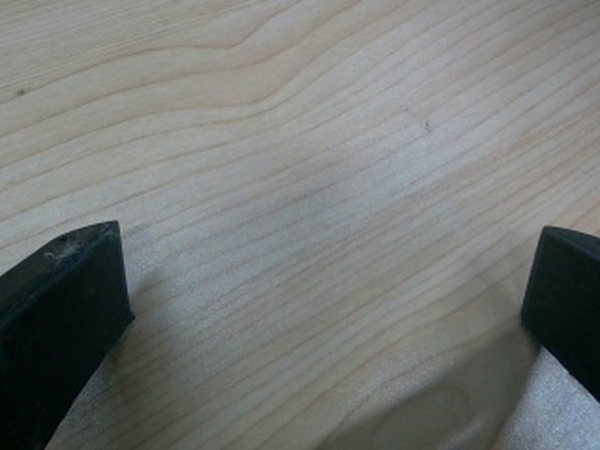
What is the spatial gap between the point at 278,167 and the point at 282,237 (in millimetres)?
21

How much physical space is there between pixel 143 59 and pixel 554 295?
5.08 inches

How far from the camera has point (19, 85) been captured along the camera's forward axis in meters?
0.122

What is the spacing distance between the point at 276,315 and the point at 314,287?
0.011 metres

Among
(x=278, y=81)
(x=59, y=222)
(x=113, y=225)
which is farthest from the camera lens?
(x=278, y=81)

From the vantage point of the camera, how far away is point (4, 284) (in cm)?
6.1

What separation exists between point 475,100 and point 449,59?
0.018 metres

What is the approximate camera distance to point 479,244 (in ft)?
0.345

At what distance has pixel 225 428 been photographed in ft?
0.281

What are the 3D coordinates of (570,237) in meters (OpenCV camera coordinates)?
(0.050, 0.002, 0.077)

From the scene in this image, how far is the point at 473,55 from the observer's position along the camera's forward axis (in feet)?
0.438

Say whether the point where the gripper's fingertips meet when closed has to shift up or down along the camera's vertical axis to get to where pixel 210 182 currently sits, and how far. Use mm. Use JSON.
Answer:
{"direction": "up", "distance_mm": 19}

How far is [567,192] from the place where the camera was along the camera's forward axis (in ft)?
0.370

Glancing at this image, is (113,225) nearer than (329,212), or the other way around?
(113,225)

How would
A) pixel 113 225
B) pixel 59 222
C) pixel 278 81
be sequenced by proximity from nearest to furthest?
pixel 113 225 < pixel 59 222 < pixel 278 81

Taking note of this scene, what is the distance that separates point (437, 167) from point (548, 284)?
4.5 centimetres

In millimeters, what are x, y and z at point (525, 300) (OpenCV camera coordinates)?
(51, 17, 94)

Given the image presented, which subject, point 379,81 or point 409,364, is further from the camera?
point 379,81

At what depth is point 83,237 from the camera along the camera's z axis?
0.076 metres

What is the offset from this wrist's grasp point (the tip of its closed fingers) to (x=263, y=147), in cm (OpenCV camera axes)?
(-1.6, -3.0, 0.2)

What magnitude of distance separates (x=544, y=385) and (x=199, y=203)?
0.303 feet

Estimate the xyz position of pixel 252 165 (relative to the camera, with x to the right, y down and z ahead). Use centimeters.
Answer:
(-1.3, -1.6, 11.3)

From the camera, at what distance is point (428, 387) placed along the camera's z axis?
0.090 meters

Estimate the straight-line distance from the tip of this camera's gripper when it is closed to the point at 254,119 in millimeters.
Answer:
44

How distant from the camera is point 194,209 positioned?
10.7cm

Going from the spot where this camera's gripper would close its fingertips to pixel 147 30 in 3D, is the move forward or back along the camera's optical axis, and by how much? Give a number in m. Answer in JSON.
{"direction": "forward", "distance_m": 0.020}
